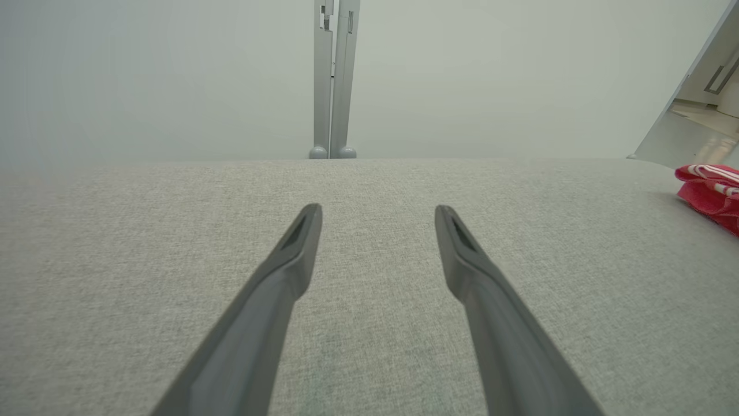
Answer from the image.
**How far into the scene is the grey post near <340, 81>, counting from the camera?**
0.561 m.

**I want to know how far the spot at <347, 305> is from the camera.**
0.165 m.

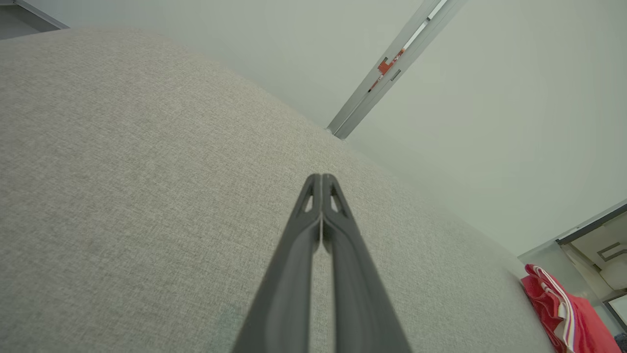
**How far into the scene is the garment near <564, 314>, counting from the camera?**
0.384 m.

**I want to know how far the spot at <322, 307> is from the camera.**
0.198 m.

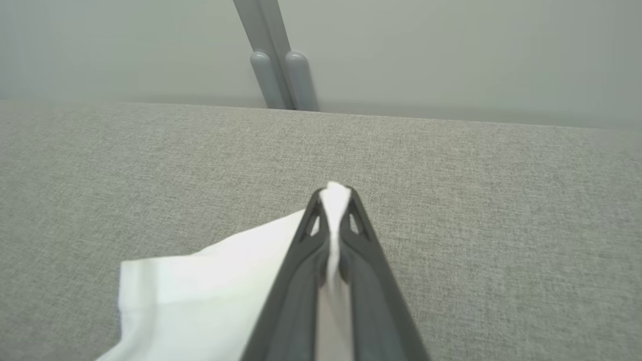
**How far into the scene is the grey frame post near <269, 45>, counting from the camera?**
0.507 m.

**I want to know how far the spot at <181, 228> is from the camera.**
0.187 m.

